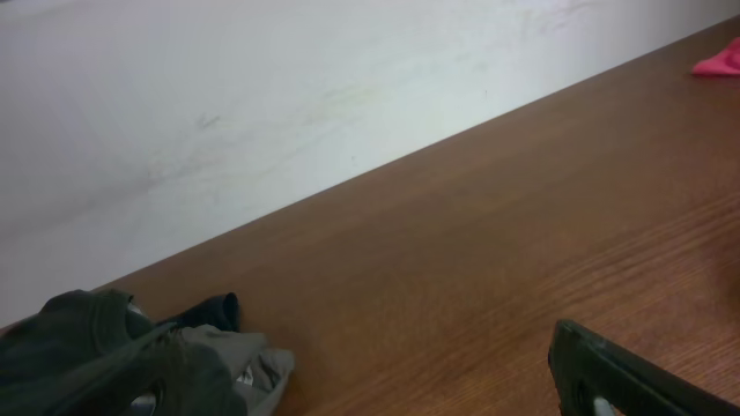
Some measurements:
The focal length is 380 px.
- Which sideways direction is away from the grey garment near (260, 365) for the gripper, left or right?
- right
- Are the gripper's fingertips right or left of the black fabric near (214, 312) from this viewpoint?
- right
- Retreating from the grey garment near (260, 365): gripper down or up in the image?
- up
